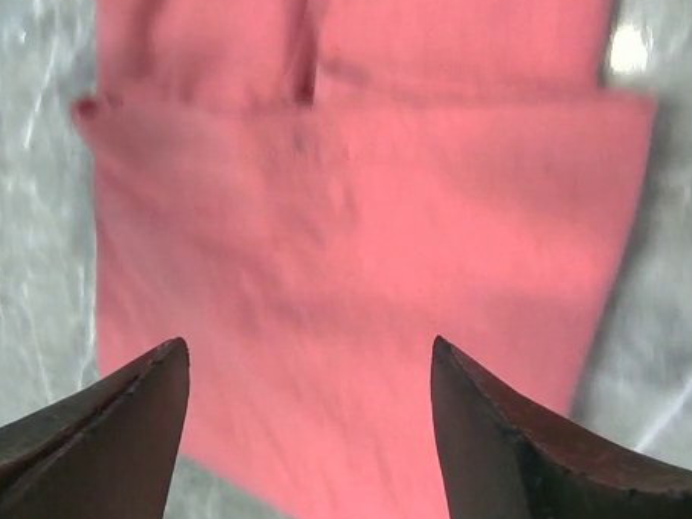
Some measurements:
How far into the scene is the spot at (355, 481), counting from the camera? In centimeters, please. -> roughly 26.3 centimeters
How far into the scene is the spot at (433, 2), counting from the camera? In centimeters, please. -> roughly 20.3 centimeters
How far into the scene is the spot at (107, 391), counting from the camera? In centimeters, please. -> roughly 10.4 centimeters
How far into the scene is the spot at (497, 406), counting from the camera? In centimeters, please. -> roughly 9.8 centimeters
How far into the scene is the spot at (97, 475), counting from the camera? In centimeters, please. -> roughly 8.9 centimeters
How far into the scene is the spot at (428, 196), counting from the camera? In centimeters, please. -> roughly 21.1 centimeters
